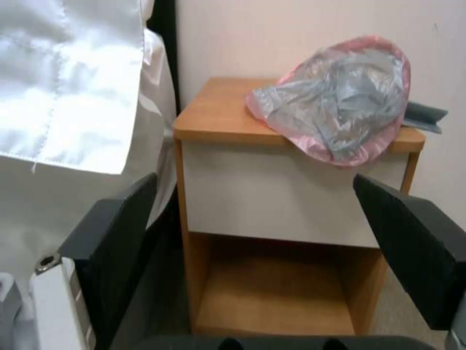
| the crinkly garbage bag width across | 0.21m. |
